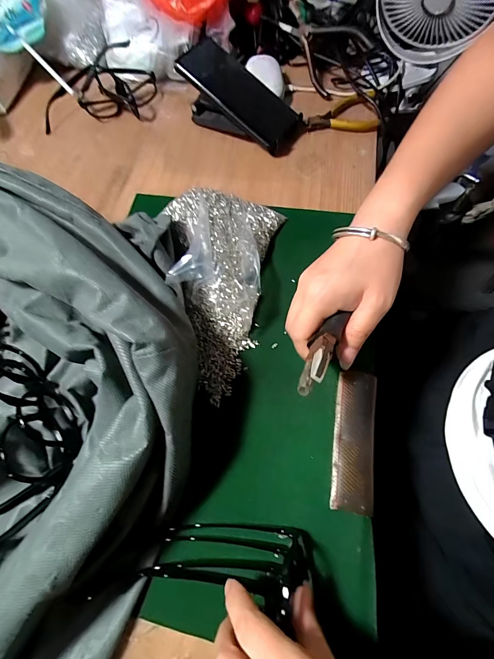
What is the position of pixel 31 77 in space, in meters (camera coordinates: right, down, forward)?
(-0.337, -0.394, 0.482)

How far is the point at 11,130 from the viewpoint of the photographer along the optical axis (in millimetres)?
496

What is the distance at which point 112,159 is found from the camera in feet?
1.444

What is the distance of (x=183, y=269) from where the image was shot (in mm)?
280

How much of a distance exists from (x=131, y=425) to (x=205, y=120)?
44.6cm

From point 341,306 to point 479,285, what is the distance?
1239 mm

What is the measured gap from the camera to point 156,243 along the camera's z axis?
0.282 meters

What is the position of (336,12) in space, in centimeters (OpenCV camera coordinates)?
(14.6, -51.6, 50.3)

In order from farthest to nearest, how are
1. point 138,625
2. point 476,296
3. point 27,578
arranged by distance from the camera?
point 476,296, point 138,625, point 27,578

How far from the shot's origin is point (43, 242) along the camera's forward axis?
0.780ft

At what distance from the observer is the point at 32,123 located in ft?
1.582

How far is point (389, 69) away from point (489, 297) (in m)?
1.010

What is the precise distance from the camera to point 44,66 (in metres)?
0.465

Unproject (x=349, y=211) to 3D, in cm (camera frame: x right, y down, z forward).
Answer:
(12.6, -14.5, 37.9)

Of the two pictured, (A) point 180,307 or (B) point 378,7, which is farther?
(B) point 378,7

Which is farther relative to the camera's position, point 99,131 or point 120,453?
point 99,131

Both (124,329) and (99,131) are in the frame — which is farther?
(99,131)

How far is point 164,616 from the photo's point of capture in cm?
23.5

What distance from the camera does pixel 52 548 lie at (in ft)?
0.646

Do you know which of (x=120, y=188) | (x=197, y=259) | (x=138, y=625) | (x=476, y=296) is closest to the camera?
(x=138, y=625)

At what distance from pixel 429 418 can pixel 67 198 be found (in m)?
0.419

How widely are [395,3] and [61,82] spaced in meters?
0.486

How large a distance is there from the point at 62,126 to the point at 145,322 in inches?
16.81
